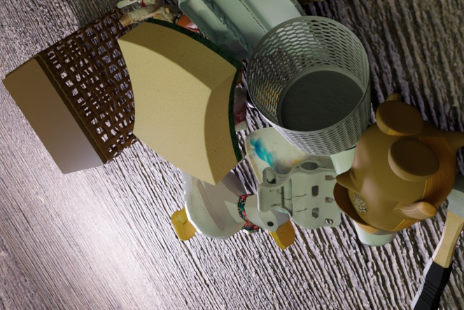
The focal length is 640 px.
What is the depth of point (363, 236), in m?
1.004
